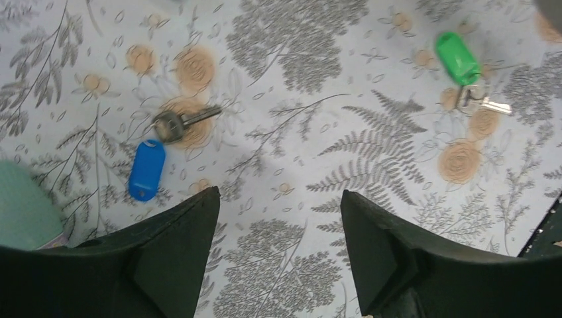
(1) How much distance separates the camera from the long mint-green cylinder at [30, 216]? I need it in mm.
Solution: Approximately 184 millimetres.
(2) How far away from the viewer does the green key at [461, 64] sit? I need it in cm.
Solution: It's roughly 23 centimetres from the lens.
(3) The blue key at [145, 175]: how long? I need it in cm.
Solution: Probably 5 centimetres.
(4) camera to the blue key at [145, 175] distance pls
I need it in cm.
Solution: The camera is 22 centimetres from the blue key at [145, 175].
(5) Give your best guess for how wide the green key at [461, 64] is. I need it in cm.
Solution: Close to 2 centimetres.
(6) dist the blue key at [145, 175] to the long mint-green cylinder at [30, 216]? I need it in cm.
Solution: That's roughly 7 centimetres.
